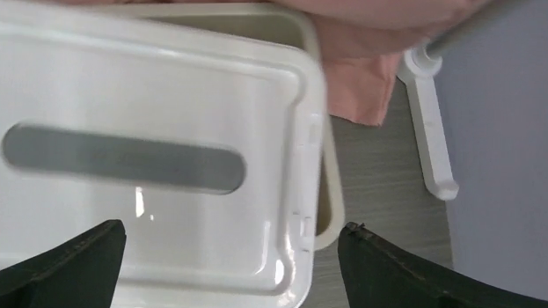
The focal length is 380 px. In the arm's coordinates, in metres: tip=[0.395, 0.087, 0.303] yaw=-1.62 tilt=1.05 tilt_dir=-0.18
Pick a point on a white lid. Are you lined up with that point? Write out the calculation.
White lid: at (96, 117)
Going straight down, the gripper lands at: (189, 237)
Gap right in the image ≈ -0.070 m
Gap up in the image ≈ 0.087 m
Image right, in the arm's axes = (cos(yaw), sin(yaw)) = (cos(-1.62), sin(-1.62)) = (-0.049, -0.999)
Image up, in the arm's axes = (-sin(yaw), cos(yaw)) = (0.999, -0.049)
Move = gap right · image right + gap up · image up = -0.070 · (-0.049, -0.999) + 0.087 · (0.999, -0.049) = (0.090, 0.066) m
Goal = tip + move = (0.395, 0.087) + (0.090, 0.066) = (0.485, 0.153) m
Distance to move = √(0.090² + 0.066²) = 0.112 m
Lined up (within 0.02 m)? 0.112 ≥ 0.02, so no
